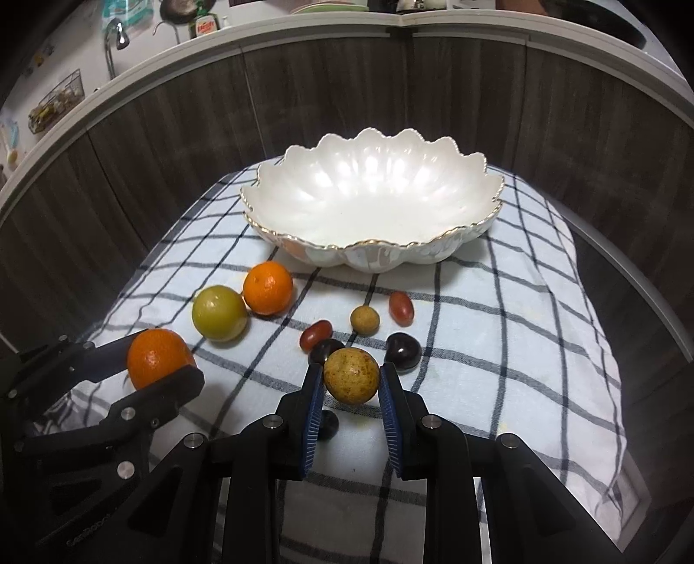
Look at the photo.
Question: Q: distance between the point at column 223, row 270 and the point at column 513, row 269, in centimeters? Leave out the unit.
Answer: 31.5

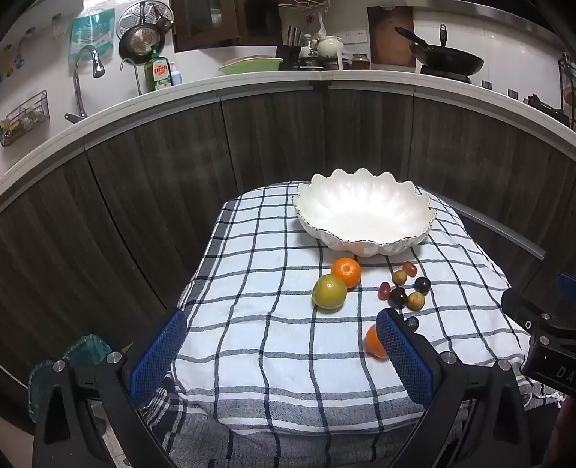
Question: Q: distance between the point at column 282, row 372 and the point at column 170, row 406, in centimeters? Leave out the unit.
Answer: 14.6

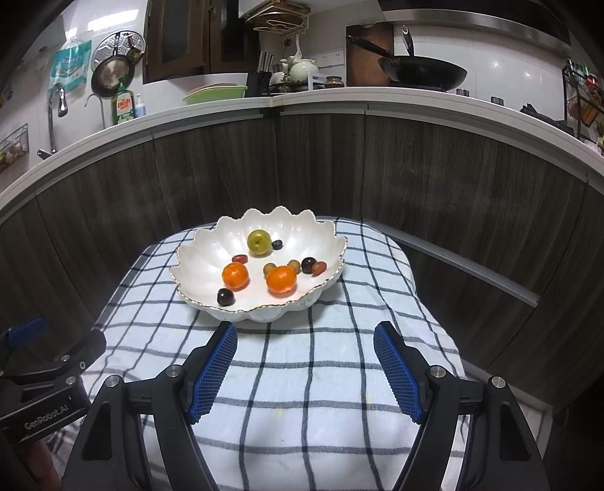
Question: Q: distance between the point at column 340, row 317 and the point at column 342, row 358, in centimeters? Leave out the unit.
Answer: 6.8

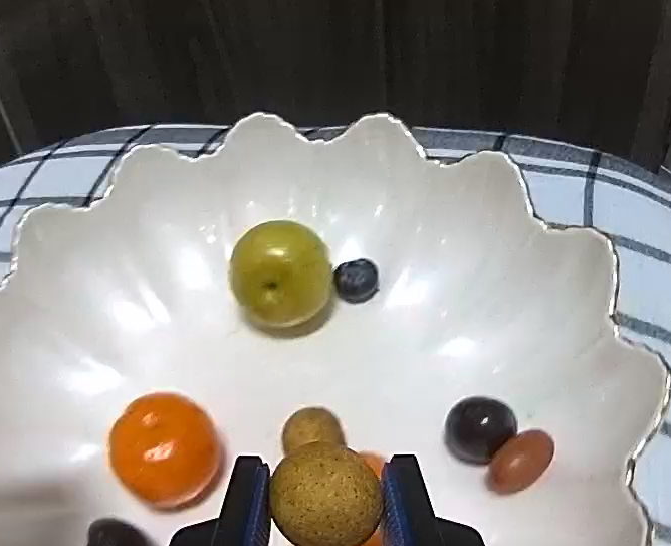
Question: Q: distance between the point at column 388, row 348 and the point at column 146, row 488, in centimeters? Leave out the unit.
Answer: 12.5

